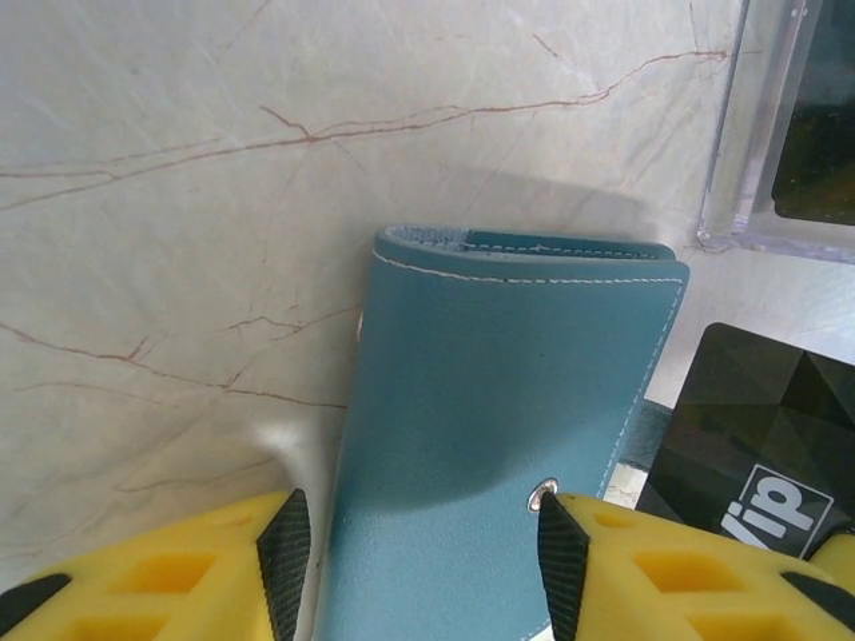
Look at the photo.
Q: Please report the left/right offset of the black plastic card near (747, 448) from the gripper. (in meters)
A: 0.07 meters to the right.
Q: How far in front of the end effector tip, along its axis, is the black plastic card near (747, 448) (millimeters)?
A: Approx. 24 millimeters.
